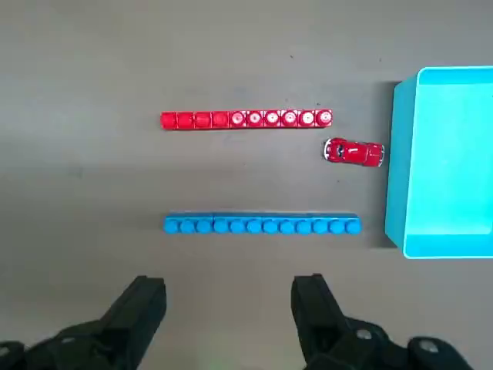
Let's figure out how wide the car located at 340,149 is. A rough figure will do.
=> 4 cm
